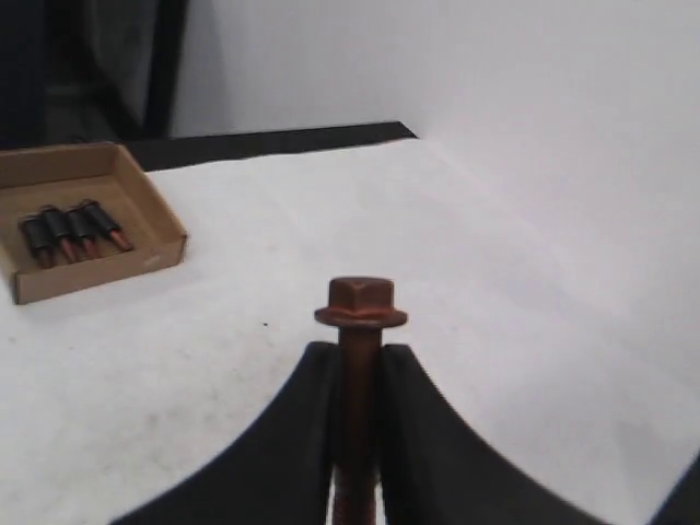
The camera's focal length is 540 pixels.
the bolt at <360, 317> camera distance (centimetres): 11.2
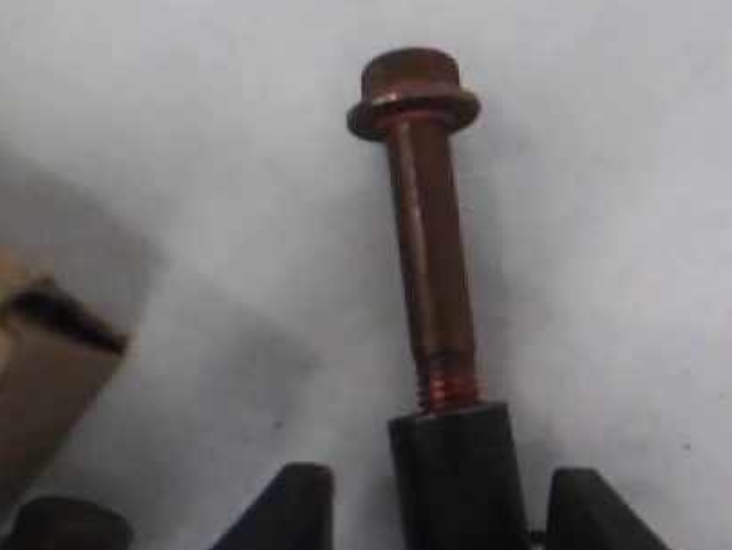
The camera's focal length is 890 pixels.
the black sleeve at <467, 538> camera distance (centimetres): 12.0
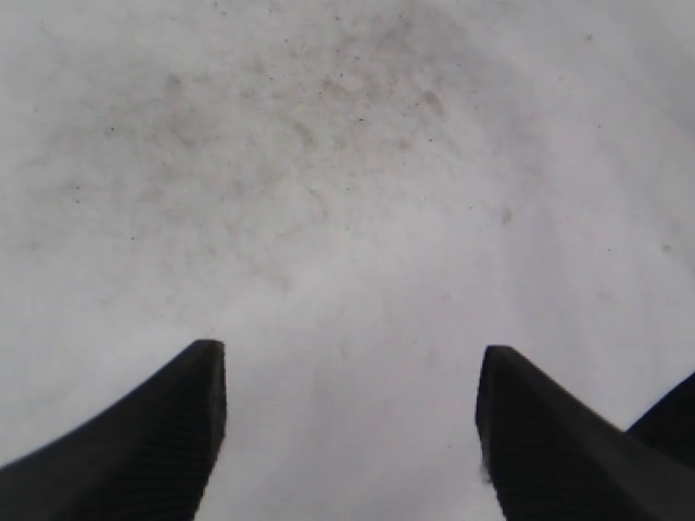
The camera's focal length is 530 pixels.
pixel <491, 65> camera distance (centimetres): 40.0
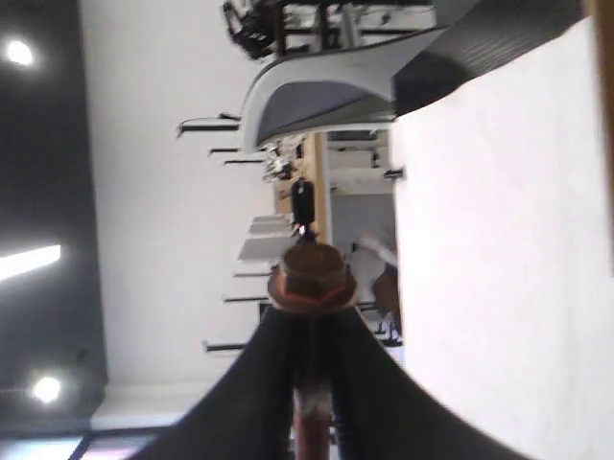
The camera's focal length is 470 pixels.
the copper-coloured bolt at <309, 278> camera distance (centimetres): 9.7
